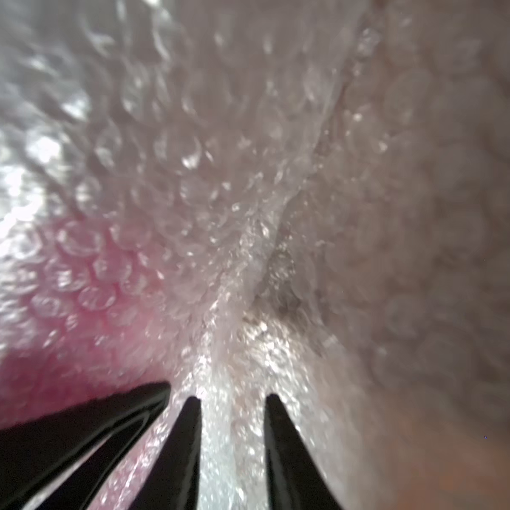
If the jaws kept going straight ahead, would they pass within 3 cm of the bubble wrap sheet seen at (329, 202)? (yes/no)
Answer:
no
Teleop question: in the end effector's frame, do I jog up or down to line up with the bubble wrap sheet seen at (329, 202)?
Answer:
up
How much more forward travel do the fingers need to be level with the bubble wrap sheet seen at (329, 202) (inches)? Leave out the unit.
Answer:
0.8
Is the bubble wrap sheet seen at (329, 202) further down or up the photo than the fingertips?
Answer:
up
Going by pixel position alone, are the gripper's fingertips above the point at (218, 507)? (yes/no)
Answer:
yes
